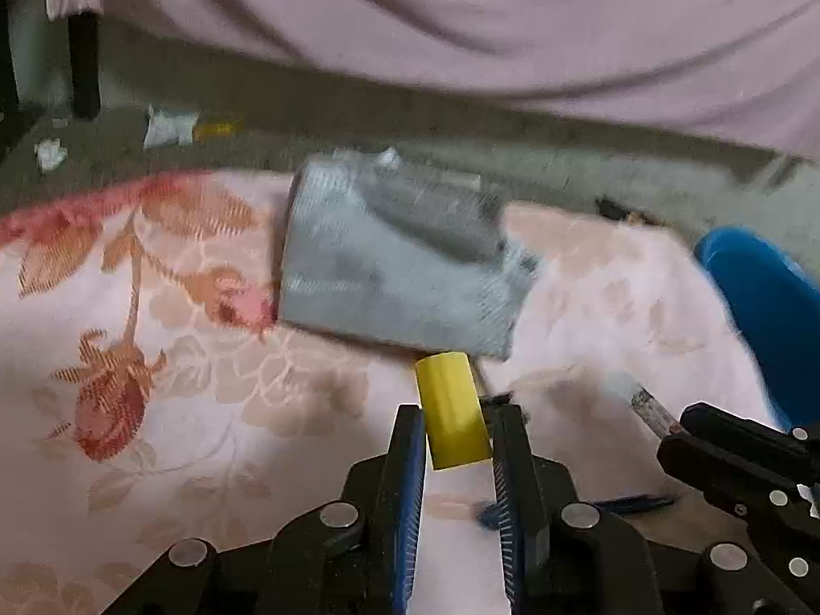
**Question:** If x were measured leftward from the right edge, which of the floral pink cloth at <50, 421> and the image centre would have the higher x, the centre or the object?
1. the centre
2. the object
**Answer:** 2

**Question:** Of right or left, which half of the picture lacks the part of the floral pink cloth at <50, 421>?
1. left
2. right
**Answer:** 2

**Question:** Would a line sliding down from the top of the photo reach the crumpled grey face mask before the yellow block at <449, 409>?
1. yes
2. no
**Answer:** 1

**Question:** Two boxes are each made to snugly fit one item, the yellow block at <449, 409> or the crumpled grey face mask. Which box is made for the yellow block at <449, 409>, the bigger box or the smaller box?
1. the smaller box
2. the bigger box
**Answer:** 1

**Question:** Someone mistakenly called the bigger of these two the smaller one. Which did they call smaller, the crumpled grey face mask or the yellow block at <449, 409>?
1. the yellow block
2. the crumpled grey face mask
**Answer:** 2

